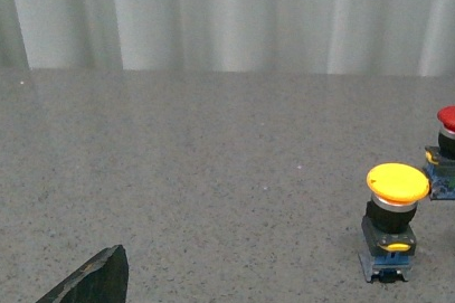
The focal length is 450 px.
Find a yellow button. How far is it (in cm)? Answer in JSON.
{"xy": [396, 182], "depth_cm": 27.3}
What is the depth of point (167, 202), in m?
0.381
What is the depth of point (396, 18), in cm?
65.5
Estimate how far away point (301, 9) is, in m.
0.650
